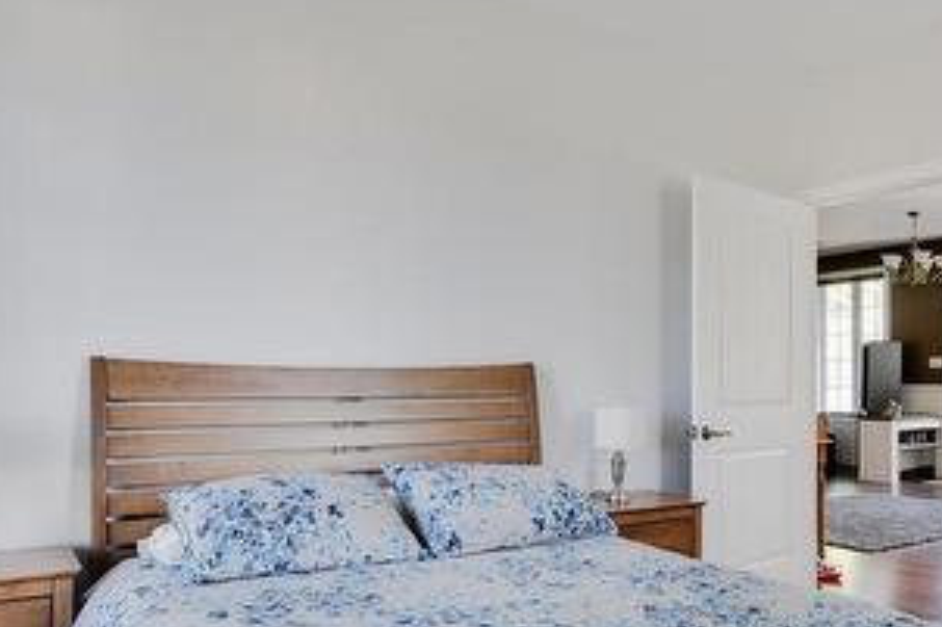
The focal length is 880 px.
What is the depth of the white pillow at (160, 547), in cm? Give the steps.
Endpoints: (136, 545), (183, 545)
True span ≈ 13.0 cm
Apparent span = 183 - 136 = 47 px
Distance = focal length * true span / apparent span = 880 * 13.0 / 47 = 243.4 cm
